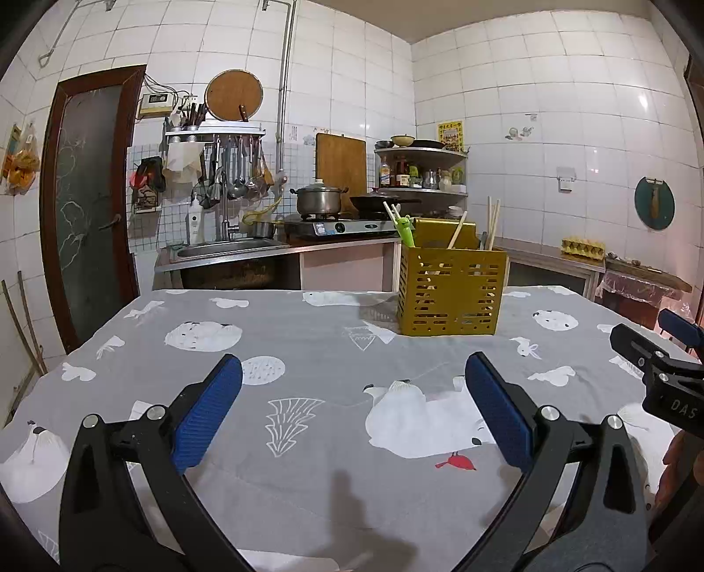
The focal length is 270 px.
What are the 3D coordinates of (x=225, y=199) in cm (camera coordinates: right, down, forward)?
(-68.3, -44.1, 131.9)

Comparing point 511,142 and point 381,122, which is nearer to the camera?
point 511,142

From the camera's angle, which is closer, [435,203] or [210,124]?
[210,124]

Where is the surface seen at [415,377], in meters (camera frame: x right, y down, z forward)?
(0.070, 0.107, 0.283)

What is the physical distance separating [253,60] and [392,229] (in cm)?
145.3

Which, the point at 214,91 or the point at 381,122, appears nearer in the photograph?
the point at 214,91

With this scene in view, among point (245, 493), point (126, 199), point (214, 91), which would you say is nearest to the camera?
point (245, 493)

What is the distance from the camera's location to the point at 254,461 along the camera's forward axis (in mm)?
163

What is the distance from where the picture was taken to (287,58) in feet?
4.428

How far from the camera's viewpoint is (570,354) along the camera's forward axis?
0.290m

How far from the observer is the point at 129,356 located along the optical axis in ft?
0.861

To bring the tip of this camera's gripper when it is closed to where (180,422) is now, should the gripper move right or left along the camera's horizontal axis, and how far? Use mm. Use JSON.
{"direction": "left", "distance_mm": 49}

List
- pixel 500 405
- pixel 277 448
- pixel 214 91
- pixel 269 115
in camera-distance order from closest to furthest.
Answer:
pixel 500 405
pixel 277 448
pixel 214 91
pixel 269 115

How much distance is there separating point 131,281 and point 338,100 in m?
1.826

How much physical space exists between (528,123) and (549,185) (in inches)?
19.22

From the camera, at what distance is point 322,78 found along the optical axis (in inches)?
61.69

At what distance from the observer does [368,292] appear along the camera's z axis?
540 mm

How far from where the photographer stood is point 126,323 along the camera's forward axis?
341 mm

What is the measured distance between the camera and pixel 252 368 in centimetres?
28.8

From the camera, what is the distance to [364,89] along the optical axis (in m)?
1.799

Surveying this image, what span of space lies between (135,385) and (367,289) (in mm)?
1360

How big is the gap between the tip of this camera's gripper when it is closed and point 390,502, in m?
0.117

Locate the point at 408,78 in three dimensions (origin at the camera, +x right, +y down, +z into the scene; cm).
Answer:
(54.0, -194.3, 204.4)

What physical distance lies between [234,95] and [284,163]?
57.5cm

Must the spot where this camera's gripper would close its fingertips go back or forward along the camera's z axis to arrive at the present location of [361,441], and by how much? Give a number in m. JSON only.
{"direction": "forward", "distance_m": 0.064}

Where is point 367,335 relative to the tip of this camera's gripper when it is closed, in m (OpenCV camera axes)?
(0.022, 0.043, 0.250)

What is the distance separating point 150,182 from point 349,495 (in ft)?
4.980
